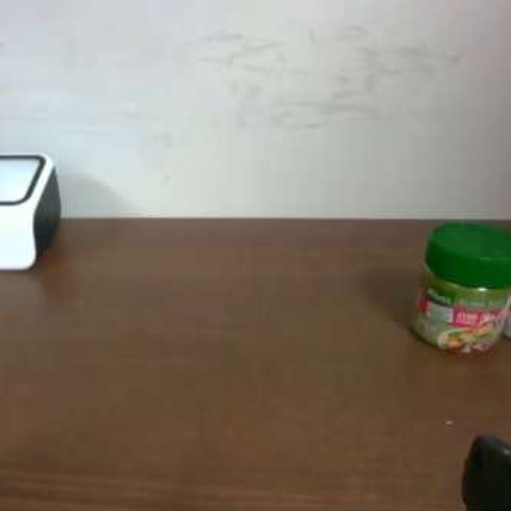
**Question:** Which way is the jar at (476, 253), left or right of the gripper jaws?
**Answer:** Right.

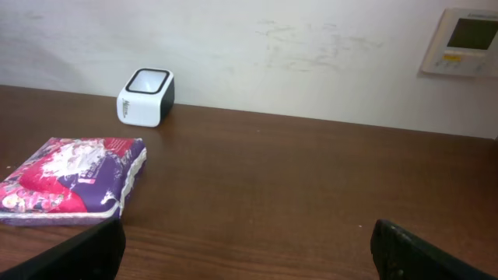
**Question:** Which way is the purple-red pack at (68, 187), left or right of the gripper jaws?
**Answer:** Left.

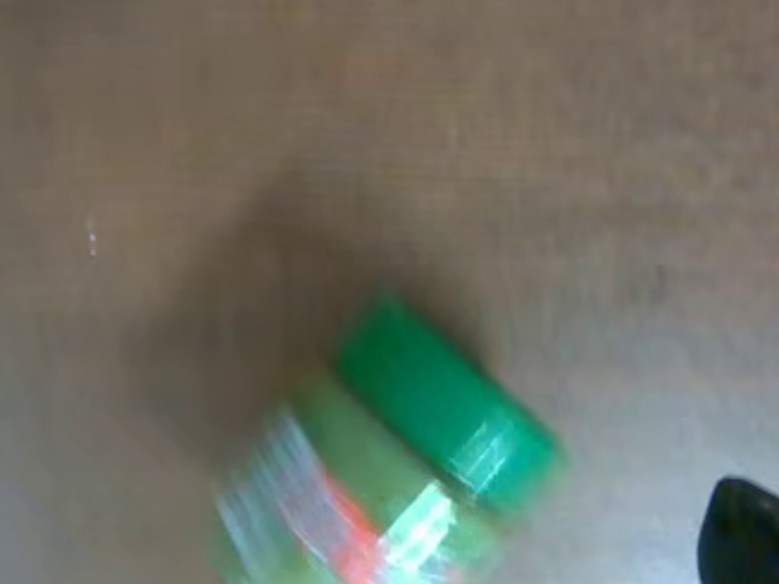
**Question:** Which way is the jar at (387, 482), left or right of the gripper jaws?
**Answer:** Right.

